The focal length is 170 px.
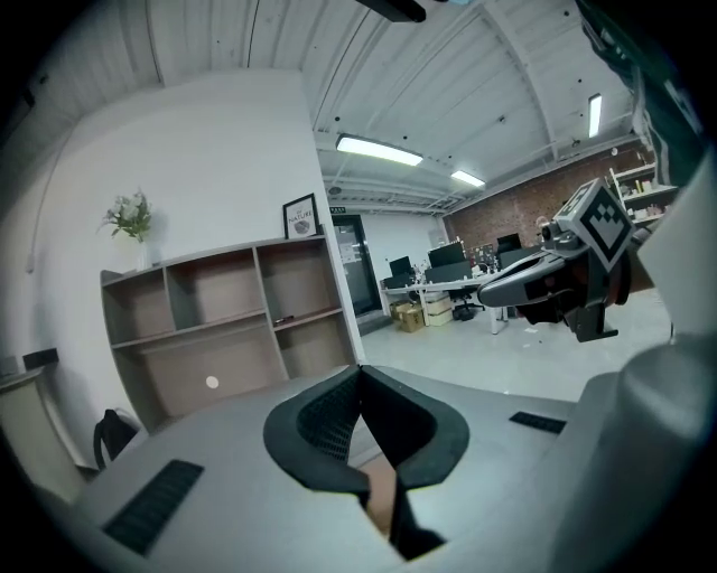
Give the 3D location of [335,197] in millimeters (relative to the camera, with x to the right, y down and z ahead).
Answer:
(-490, -1891, 3427)

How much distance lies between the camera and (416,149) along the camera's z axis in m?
2.275

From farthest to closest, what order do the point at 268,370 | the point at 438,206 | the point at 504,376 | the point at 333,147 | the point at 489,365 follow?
the point at 438,206 → the point at 333,147 → the point at 489,365 → the point at 504,376 → the point at 268,370

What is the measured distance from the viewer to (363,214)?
13.510ft

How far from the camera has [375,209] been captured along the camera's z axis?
400.1cm

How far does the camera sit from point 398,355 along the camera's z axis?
2.228 meters

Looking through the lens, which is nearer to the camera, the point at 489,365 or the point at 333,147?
the point at 489,365

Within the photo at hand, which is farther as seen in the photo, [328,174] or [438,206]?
[438,206]

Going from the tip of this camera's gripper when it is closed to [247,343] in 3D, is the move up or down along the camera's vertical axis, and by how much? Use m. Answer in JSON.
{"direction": "down", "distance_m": 0.177}

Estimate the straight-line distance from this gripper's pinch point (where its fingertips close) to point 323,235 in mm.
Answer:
569

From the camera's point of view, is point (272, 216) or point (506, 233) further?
point (506, 233)

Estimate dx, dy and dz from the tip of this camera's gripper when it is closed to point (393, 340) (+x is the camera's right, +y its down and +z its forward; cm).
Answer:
(60.6, 92.8, 266.4)

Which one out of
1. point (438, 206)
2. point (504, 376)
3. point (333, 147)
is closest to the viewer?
point (504, 376)

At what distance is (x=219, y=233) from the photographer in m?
0.550

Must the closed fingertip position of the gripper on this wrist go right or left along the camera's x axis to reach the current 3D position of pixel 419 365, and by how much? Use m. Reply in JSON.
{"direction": "right", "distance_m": 0.720}

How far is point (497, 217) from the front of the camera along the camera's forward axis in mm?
3816

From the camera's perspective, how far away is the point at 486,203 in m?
3.978

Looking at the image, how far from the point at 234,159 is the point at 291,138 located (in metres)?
0.332

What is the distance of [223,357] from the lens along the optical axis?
0.518m

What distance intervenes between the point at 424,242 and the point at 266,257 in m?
5.081

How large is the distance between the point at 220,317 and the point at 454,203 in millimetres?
6031

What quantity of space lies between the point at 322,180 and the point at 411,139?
230.8cm

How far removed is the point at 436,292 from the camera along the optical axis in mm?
2844

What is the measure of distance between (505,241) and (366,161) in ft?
12.806

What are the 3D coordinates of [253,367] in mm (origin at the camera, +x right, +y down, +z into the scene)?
(-413, 333, 565)

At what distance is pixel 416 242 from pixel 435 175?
80.00 inches

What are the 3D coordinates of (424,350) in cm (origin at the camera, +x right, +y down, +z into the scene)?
(90.7, 92.4, 213.9)
